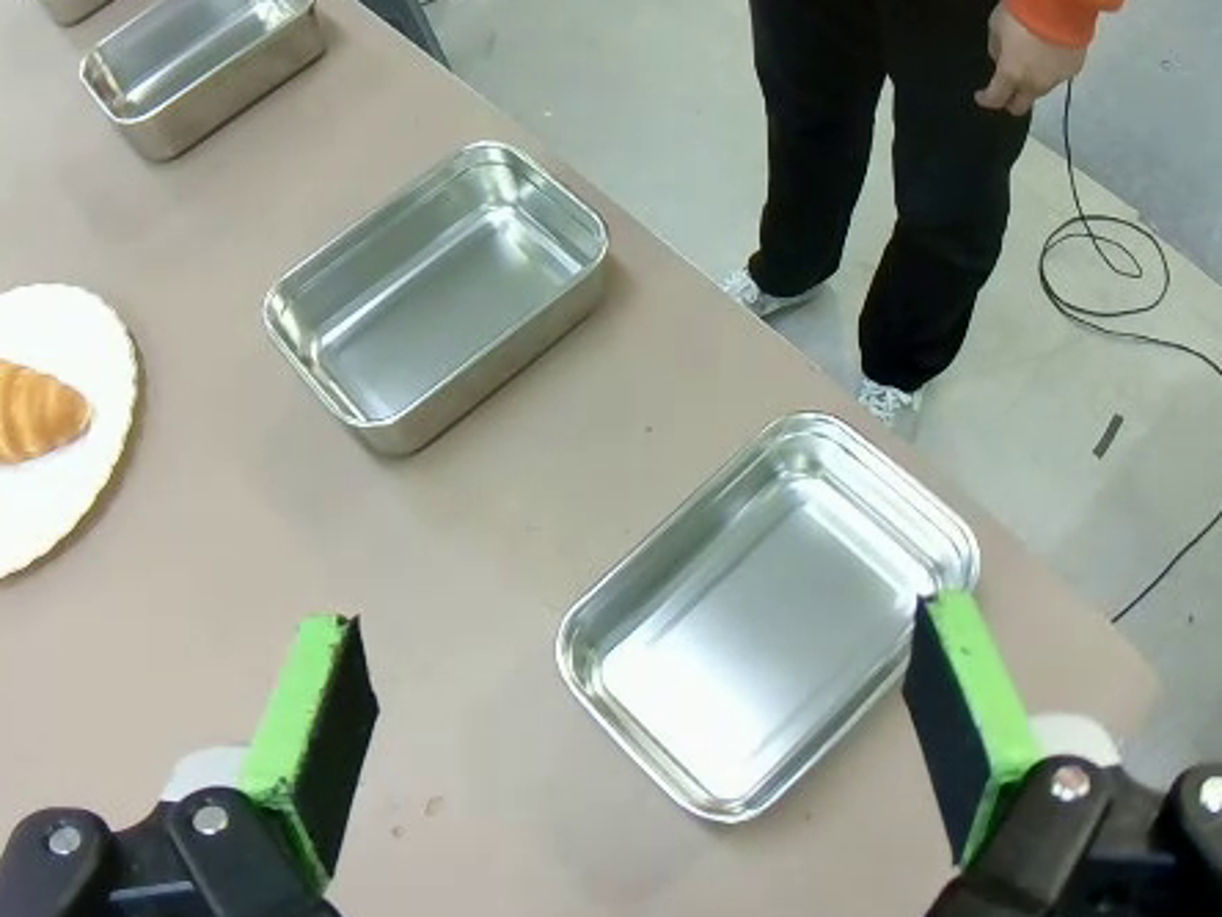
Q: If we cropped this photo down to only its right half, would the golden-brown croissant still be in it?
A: No
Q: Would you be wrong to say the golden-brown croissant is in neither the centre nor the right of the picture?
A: No
